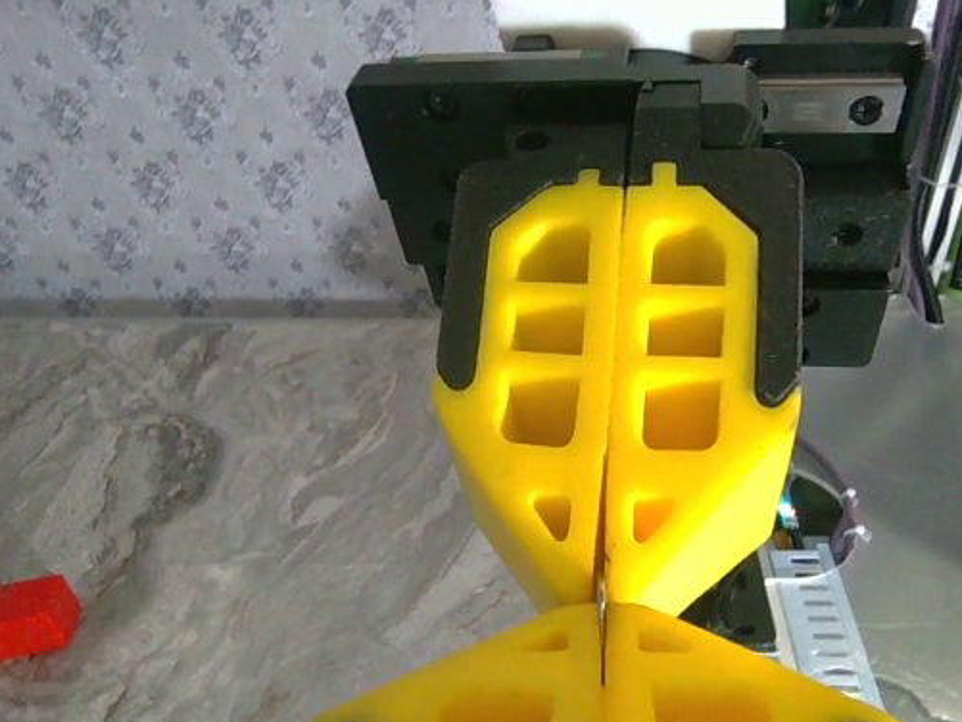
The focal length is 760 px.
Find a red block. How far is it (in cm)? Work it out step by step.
Position in the image: (24, 617)
Edge pixels: (12, 583), (27, 655)
Size in pixels = √((27 − 12)² + (655 − 583)²) = 74 px
Actual size ≈ 3.9 cm
Depth = focal length × actual size ÷ size in pixels = 760 × 3.9 ÷ 74 = 40.1 cm
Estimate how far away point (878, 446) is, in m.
0.56
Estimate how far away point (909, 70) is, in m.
0.13
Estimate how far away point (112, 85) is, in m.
0.64
